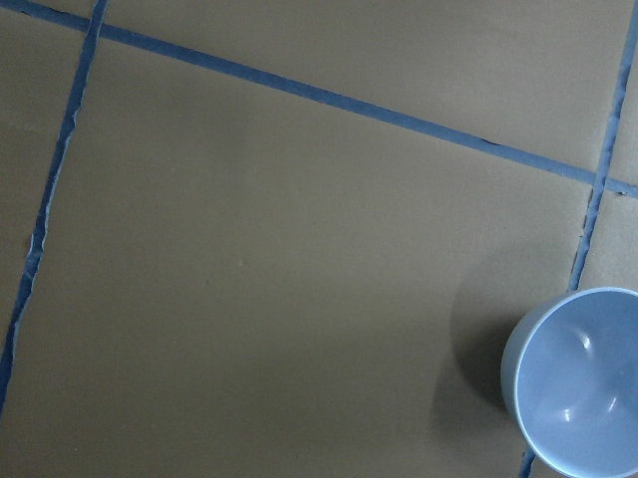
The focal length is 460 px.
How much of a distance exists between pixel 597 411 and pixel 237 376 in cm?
27.5

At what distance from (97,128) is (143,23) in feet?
0.27

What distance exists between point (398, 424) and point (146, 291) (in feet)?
0.70

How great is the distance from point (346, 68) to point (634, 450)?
0.35 m

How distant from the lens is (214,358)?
33.8cm

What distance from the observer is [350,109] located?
13.76 inches

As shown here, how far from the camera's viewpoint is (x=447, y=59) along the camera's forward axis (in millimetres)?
358

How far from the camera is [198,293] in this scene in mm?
337

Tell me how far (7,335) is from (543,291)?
0.40m

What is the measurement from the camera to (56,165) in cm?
32.5

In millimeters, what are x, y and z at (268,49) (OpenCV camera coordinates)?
(-37, -142, 342)

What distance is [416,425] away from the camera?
355mm

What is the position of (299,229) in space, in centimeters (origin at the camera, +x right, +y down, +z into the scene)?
(-1.5, -0.9, 34.5)

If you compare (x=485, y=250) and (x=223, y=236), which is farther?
(x=485, y=250)

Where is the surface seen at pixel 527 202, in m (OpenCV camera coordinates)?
(0.165, -0.031, 0.367)

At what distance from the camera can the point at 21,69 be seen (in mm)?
322

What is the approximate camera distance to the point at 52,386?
1.068 feet

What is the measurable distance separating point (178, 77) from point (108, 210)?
10.9cm

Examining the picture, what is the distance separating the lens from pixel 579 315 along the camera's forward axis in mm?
347

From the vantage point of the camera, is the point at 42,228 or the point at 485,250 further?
the point at 485,250

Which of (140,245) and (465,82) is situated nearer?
(140,245)
